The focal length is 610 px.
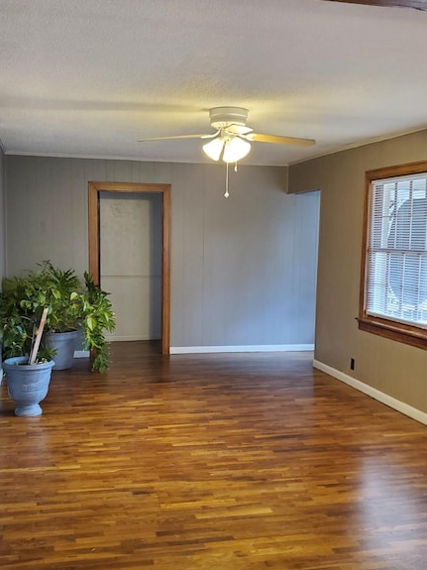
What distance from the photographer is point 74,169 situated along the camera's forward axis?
702cm

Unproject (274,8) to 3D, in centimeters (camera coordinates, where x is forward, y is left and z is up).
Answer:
(245, -24, 107)

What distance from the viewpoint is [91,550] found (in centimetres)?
278

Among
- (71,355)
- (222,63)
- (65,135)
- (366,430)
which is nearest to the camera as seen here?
(222,63)

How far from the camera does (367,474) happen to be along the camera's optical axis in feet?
12.5

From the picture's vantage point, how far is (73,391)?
224 inches

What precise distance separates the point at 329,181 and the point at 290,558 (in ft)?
15.1

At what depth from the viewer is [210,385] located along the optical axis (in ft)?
19.8

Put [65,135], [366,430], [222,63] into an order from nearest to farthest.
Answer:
1. [222,63]
2. [366,430]
3. [65,135]

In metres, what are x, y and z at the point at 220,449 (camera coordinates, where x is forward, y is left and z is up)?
(4.19, -0.05, -1.14)

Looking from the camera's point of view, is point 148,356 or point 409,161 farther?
point 148,356

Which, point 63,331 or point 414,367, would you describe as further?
point 63,331

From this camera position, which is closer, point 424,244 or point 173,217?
point 424,244

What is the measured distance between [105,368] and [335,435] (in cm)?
277

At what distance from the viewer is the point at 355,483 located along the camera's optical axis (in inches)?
144

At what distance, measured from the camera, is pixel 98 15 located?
253cm

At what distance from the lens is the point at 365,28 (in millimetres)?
2663

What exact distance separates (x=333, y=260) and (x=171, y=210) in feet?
6.70

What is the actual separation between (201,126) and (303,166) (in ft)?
8.00

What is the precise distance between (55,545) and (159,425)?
6.35 feet

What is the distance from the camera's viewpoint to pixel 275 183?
7.70 m

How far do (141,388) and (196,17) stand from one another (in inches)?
156

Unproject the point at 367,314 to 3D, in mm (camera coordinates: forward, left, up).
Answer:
(5904, -1467, -288)
